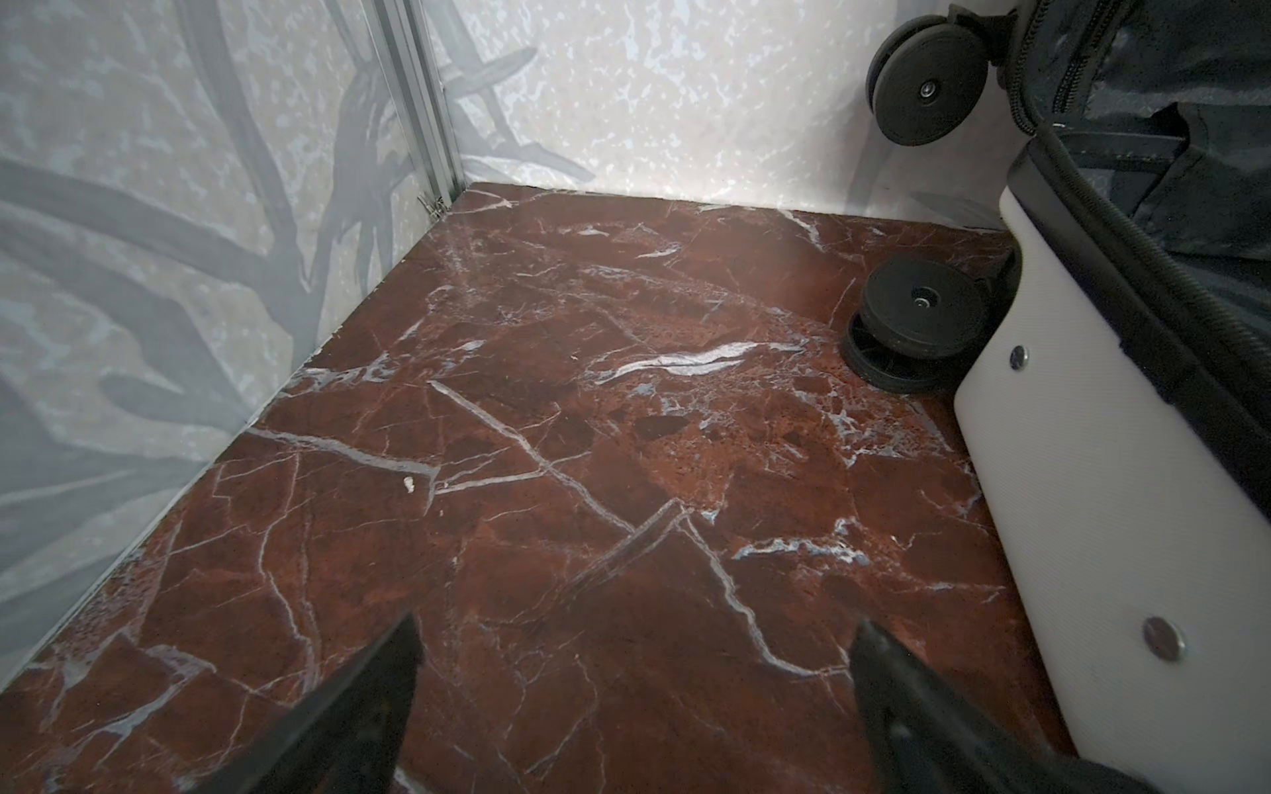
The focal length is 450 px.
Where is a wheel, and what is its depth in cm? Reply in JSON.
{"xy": [929, 87], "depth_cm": 26.1}
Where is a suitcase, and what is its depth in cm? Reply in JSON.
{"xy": [1114, 398], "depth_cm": 13.0}
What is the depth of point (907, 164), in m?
0.377
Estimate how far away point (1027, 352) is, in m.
0.172
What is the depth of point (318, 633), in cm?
16.7
